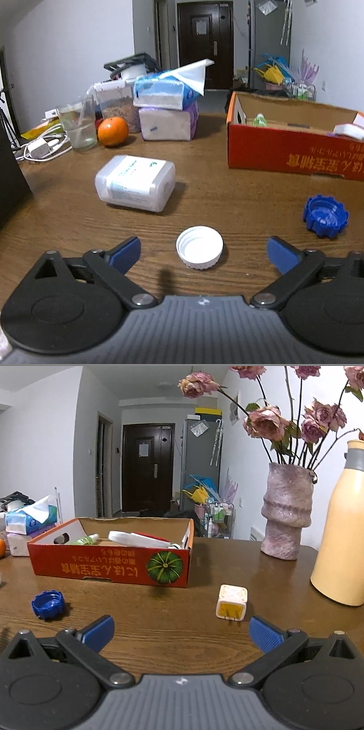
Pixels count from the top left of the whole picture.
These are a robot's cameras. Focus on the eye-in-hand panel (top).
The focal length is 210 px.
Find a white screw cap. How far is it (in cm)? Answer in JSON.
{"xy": [199, 251], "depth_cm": 17.7}
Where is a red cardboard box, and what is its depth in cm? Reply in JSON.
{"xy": [315, 157], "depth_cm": 27.0}
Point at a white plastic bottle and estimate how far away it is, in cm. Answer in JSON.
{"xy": [135, 187], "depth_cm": 21.7}
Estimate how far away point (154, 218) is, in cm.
23.1
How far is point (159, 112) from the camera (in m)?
0.362
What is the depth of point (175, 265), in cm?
18.1
